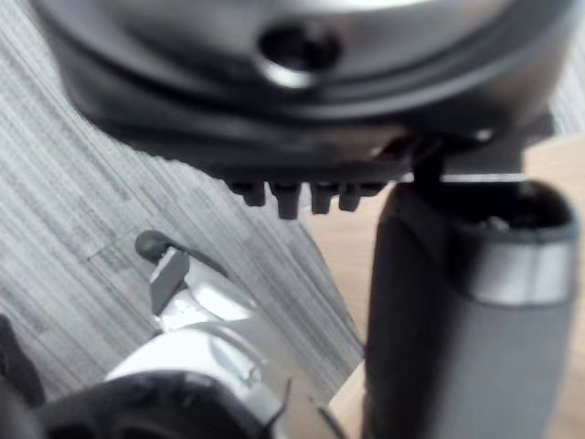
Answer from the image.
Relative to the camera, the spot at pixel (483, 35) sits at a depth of four centimetres.
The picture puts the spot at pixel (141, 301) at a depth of fifty-four centimetres.
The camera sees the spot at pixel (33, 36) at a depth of forty-seven centimetres.
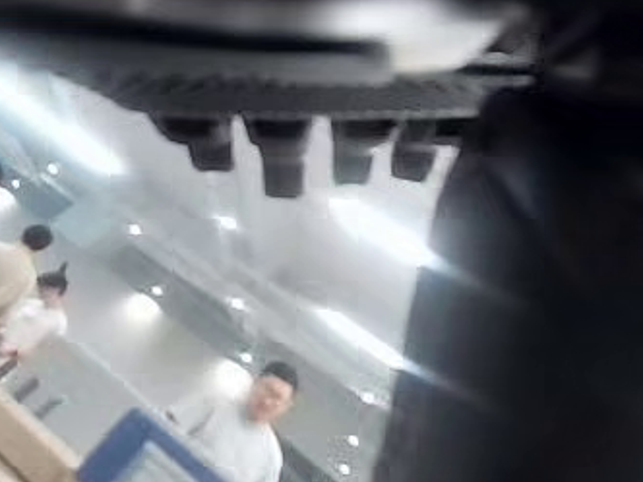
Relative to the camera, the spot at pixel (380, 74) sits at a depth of six centimetres.
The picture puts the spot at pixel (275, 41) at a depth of six centimetres.
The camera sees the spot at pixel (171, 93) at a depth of eight centimetres.
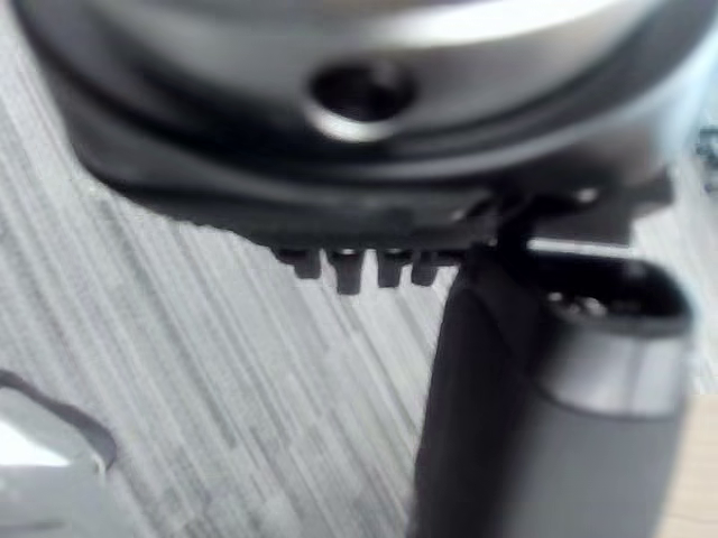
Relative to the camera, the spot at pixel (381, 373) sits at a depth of seventy centimetres.
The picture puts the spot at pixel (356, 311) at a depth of sixty-nine centimetres.
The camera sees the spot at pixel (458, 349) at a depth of five centimetres.
